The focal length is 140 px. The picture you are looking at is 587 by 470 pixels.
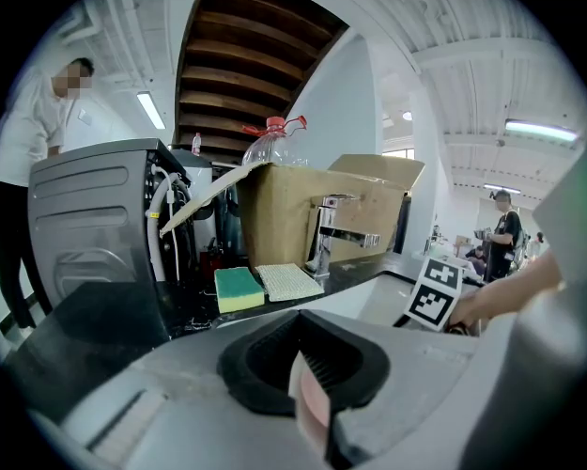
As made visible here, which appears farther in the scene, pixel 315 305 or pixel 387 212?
pixel 387 212

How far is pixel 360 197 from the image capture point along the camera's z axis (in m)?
0.358

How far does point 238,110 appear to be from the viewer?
3.907 ft

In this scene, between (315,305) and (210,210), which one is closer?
(315,305)

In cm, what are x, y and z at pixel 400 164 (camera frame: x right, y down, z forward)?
(53.0, -35.4, 56.2)

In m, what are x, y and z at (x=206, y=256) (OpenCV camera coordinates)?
(-0.479, 0.115, 0.702)

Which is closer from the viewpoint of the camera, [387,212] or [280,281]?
[280,281]

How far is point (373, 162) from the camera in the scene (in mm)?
674

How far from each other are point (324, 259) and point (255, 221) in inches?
7.55

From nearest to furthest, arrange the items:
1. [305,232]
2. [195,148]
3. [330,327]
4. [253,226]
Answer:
[330,327], [305,232], [253,226], [195,148]

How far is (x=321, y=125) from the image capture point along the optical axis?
1065 mm

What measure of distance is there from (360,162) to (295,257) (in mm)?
735

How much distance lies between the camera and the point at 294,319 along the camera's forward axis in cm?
9.2

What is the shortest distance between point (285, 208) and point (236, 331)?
0.802 ft

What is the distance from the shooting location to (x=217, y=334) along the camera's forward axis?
2.45 inches

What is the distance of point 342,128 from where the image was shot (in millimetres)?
884

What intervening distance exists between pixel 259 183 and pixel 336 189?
0.178 metres

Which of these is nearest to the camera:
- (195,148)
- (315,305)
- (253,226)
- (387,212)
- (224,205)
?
(315,305)

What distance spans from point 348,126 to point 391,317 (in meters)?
1.141

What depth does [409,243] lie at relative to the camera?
1203 millimetres

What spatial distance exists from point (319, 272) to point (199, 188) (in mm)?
1075

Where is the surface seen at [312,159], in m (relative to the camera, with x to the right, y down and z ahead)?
(0.171, -0.694, 1.203)

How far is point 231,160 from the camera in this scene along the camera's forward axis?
5.995 ft
